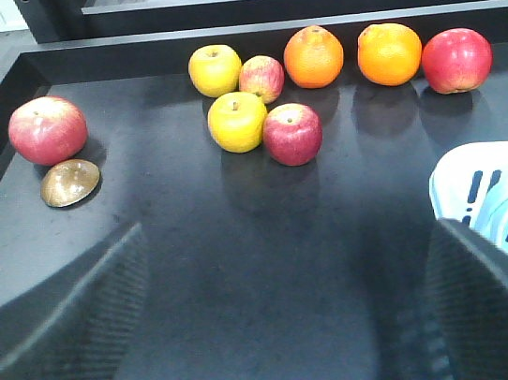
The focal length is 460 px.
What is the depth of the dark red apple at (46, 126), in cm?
60.9
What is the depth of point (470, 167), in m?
0.419
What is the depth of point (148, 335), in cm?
46.3
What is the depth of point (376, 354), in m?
0.436
